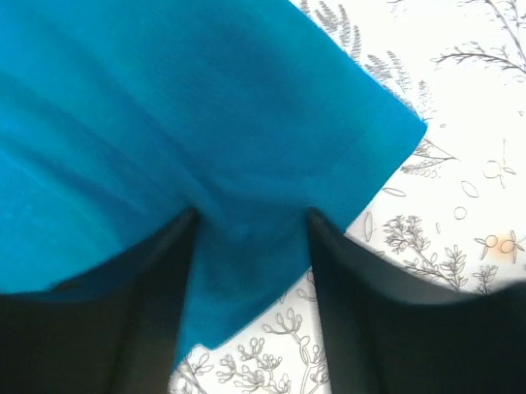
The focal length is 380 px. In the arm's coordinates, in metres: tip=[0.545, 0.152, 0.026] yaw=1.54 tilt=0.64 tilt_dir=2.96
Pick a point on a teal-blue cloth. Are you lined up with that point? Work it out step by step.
Teal-blue cloth: at (133, 79)
Where the gripper would land if lowered straight down: (249, 214)
Error right in the image ≈ -0.041 m
Error up in the image ≈ 0.052 m
Image right, in the arm's axes = (cos(yaw), sin(yaw)) = (cos(1.54), sin(1.54)) = (0.031, 1.000)
Image up, in the arm's axes = (-sin(yaw), cos(yaw)) = (-1.000, 0.031)
Move = error right * image right + error up * image up = -0.041 * (0.031, 1.000) + 0.052 * (-1.000, 0.031) = (-0.053, -0.039) m
New position = tip + move = (0.545, 0.152) + (-0.053, -0.039) = (0.492, 0.113) m
Length of the move = sqrt((-0.053)^2 + (-0.039)^2) = 0.066 m
Lined up (within 0.02 m)? 0.066 >= 0.02, so no
